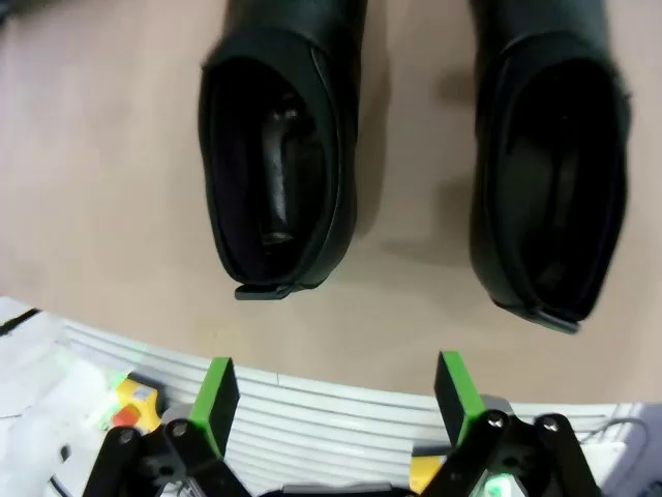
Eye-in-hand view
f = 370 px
Operator: Which of the point at column 515, row 387 and the point at column 106, row 267 is at the front, depth-wise?
Robot: The point at column 515, row 387
Operator: Which of the point at column 147, row 300 and the point at column 528, row 59 is at the front, depth-wise?
Robot: The point at column 528, row 59
Operator: Which of the point at column 636, row 384 and the point at column 416, row 448 is at the front, depth-wise?
Robot: The point at column 636, row 384
Operator: Given 10 cm, is the point at column 306, row 305 nearer the camera than that? Answer yes or no.
Robot: No
